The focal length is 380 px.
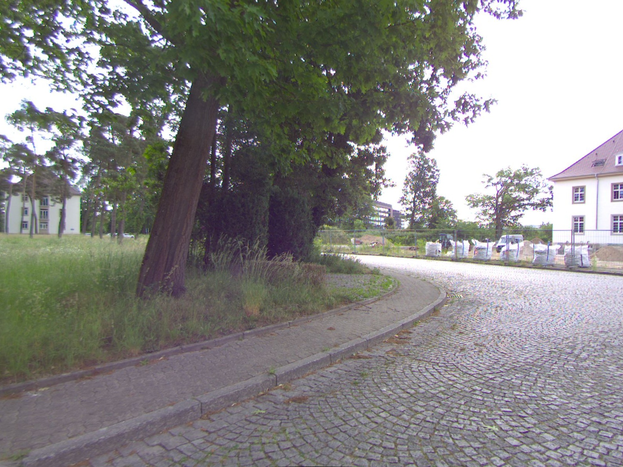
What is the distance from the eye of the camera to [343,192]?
17.8 meters

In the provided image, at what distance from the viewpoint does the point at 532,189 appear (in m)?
76.7

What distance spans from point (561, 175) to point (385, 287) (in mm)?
52610

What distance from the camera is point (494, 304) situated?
858 cm

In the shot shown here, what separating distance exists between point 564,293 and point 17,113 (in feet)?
40.5

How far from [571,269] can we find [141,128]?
18.1 metres

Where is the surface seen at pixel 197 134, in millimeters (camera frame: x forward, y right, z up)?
(6561, -1936, 1621)

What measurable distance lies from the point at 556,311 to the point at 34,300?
9514 mm

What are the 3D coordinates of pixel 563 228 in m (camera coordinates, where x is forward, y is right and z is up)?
(51.21, 33.83, 0.64)

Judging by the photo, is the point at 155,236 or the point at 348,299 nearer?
the point at 155,236

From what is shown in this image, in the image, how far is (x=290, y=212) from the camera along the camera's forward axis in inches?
567

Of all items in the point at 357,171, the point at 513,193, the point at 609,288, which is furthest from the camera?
the point at 513,193

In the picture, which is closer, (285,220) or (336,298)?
(336,298)

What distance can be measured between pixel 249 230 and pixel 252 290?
499 cm

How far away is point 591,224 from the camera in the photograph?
1912 inches

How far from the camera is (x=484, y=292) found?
34.5 ft

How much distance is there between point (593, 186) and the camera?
48237mm

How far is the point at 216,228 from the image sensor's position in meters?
11.2

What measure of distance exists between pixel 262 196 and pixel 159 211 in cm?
559

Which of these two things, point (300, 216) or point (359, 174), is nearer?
point (300, 216)

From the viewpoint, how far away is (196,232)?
36.3 ft

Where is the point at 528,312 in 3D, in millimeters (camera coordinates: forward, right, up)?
(7656, 4353, -1529)

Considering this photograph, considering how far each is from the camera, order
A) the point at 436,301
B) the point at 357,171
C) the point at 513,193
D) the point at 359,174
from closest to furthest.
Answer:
the point at 436,301 < the point at 359,174 < the point at 357,171 < the point at 513,193
